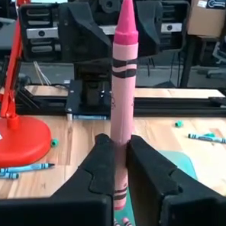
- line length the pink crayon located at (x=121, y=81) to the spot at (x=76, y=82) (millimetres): 628
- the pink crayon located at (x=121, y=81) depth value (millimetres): 90
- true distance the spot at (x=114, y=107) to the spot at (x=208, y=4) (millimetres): 2275
